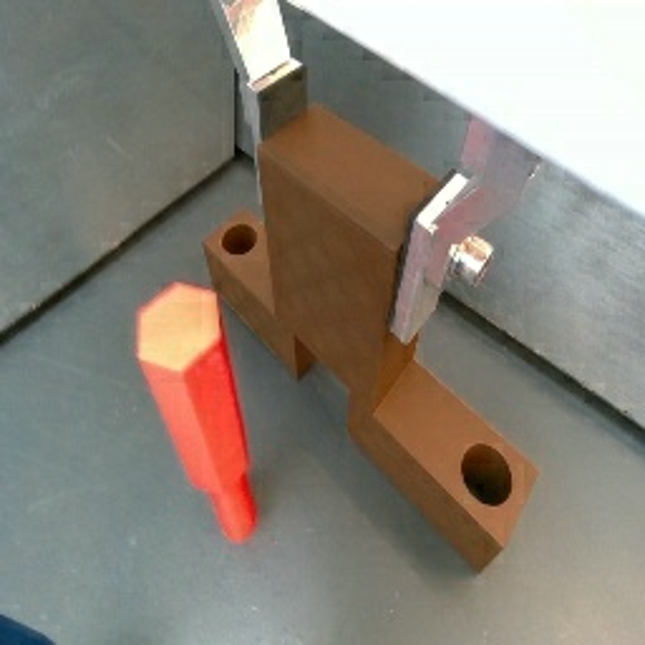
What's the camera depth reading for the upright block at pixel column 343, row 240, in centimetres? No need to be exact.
14
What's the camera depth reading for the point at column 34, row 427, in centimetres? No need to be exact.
20
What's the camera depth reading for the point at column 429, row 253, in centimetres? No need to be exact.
12
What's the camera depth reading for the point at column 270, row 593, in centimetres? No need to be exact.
16
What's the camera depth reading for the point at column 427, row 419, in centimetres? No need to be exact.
18
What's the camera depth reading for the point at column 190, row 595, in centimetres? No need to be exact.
16
